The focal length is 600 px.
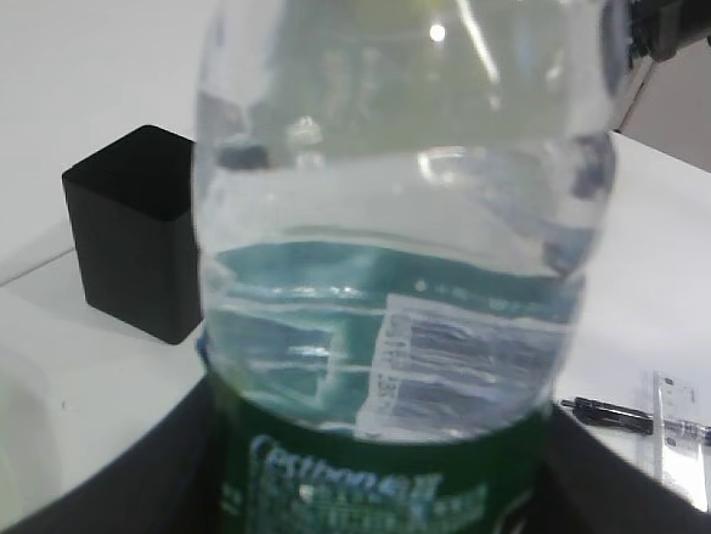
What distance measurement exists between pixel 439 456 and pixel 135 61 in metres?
0.68

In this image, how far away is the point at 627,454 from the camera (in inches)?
14.97

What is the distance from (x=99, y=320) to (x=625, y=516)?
1.245 feet

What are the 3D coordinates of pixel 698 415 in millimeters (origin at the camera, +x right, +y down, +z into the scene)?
(225, 97, 402)

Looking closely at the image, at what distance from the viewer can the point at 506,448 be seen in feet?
0.32

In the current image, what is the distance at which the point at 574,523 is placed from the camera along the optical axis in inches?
2.83

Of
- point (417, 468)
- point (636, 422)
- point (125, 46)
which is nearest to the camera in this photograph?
point (417, 468)

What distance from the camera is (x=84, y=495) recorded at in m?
0.07

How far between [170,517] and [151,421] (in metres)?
0.30

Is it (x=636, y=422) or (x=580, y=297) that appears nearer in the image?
(x=636, y=422)

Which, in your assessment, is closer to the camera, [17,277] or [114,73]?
[17,277]

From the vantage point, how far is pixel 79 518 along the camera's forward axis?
0.07 m

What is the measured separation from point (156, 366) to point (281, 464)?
1.082ft

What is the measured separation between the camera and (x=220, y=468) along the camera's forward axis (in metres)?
0.09

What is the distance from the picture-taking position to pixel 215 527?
9.0 cm

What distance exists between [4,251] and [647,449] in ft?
1.48

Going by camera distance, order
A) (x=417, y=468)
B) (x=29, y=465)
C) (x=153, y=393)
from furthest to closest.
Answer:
(x=153, y=393) → (x=29, y=465) → (x=417, y=468)

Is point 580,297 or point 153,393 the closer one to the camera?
point 153,393

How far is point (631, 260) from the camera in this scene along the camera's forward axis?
1.712 ft

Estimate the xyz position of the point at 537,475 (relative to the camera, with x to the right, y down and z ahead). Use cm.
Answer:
(2.6, 2.9, 8.6)

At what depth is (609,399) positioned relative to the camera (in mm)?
407

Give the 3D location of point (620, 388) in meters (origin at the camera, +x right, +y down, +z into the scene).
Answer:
(0.181, 0.083, 0.416)

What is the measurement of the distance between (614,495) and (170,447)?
0.190 ft
